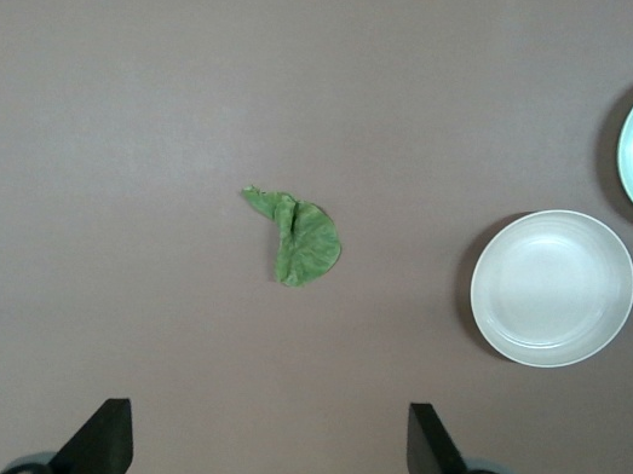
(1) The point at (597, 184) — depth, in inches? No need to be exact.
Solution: about 23 inches
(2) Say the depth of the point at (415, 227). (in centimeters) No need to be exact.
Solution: about 60 centimeters
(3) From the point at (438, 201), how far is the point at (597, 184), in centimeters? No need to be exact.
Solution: about 20 centimeters
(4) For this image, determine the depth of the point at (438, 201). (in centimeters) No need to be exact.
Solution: about 60 centimeters
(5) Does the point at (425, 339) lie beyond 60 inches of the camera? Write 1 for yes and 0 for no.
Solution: 0
